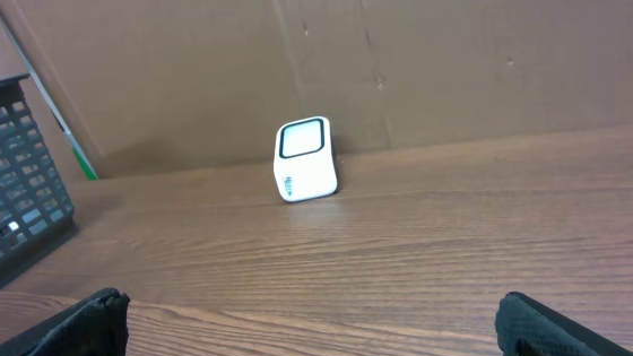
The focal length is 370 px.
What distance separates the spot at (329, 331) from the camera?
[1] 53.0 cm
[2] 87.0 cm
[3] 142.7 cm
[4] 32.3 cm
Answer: [4] 32.3 cm
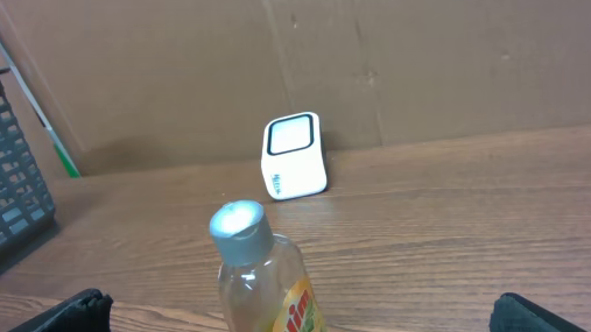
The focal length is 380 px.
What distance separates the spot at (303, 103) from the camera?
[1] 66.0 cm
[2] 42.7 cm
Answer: [1] 66.0 cm
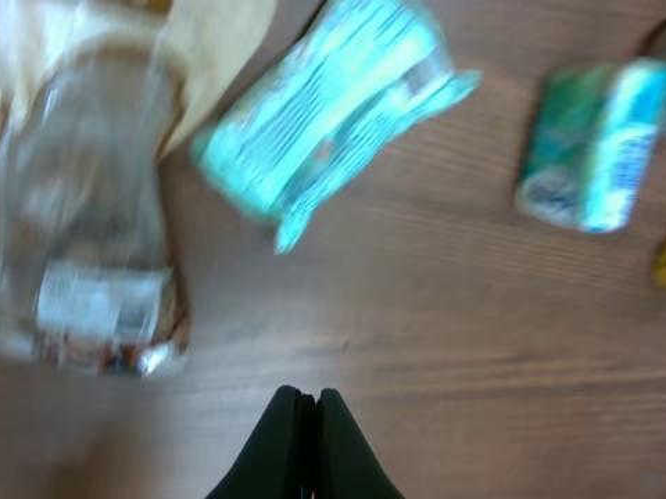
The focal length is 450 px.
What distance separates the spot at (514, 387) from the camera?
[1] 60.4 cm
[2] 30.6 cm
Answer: [2] 30.6 cm
